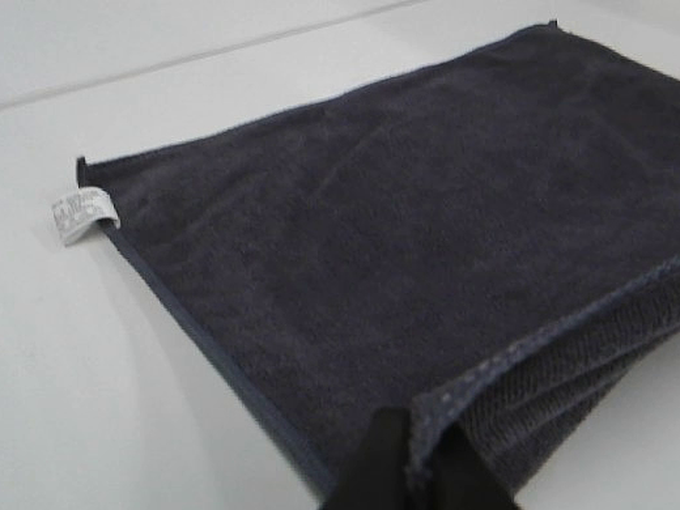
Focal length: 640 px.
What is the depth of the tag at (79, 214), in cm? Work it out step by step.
Physical size ≈ 2.6 cm
Opposite edges: (56, 223), (112, 203)
Size in pixels = √((112 - 56)² + (223 - 203)²) = 59 px
Distance = focal length × physical size / size in pixels = 640 × 2.6 / 59 = 28.2 cm
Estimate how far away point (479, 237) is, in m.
0.293
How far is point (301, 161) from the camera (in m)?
0.340
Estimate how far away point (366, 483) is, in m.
0.089
